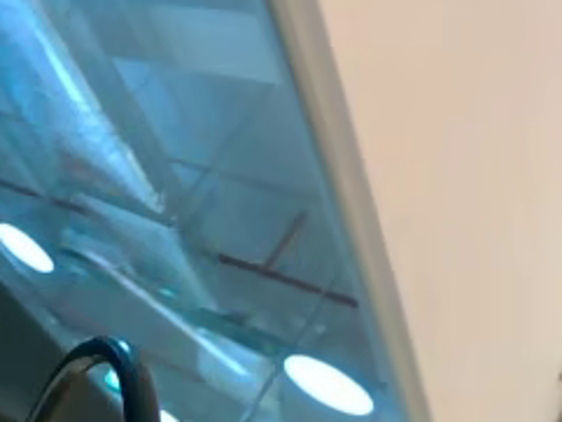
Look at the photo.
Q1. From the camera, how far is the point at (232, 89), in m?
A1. 1.75 m from the camera.

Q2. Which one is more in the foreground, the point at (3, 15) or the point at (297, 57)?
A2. The nearer one is the point at (297, 57).

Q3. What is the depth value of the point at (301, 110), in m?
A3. About 1.03 m.

